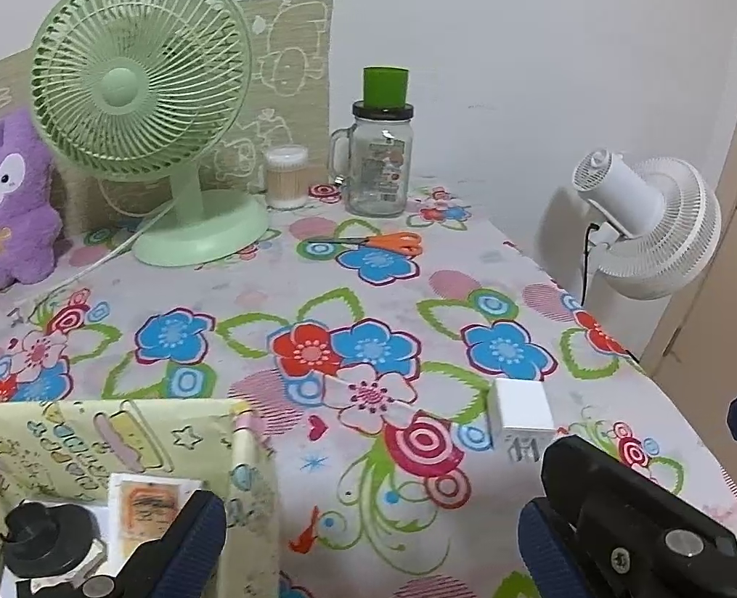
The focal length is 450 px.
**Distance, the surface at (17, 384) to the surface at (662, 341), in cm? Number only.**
152.3

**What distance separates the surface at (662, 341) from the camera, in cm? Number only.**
118.6

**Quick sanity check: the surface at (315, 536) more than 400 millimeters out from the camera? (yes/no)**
no

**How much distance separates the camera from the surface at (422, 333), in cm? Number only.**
37.4

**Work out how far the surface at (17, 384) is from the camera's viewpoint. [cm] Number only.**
30.8

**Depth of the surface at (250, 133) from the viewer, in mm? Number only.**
573

